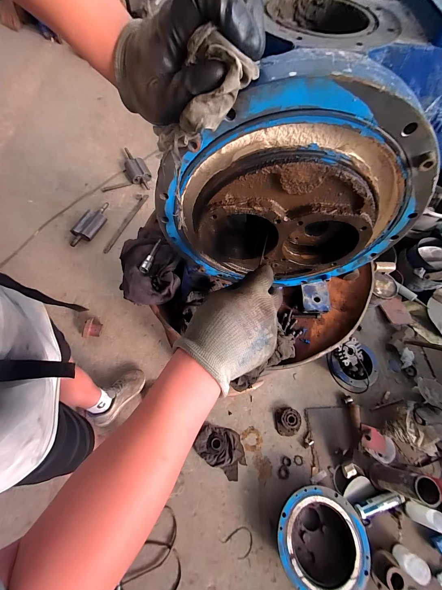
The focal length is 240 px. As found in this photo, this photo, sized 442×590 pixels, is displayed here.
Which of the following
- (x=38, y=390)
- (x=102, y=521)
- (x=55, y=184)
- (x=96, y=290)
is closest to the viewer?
(x=102, y=521)

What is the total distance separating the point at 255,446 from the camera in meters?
1.29

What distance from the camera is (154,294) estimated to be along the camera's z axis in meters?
0.52

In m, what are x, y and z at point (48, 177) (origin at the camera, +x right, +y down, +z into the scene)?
(-1.420, -0.963, 2.002)

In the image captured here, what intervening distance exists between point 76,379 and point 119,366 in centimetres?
43.1

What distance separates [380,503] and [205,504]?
2.809 ft

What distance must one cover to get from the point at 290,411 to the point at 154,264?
3.830 feet

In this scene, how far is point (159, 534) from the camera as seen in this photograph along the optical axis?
1.13m

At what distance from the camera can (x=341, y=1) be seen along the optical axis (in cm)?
27.6

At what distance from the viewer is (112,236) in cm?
175.9

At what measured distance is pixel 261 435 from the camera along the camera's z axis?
4.262 ft

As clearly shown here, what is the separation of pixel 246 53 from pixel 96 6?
6.56 inches

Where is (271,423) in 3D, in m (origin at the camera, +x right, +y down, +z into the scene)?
(0.272, 0.697, 1.322)

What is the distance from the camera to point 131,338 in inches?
57.23

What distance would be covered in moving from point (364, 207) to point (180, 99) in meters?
0.23

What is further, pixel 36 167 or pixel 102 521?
pixel 36 167

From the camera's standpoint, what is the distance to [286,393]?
1397mm

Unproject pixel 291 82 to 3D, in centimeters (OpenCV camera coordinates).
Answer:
(6.0, -17.8, 20.5)

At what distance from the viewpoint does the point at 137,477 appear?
0.710ft

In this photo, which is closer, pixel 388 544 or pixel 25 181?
pixel 388 544

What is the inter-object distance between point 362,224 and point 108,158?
2373 mm

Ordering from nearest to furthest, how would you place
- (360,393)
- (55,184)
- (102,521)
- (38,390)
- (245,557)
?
(102,521) < (38,390) < (245,557) < (360,393) < (55,184)

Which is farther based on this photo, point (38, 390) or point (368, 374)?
point (368, 374)
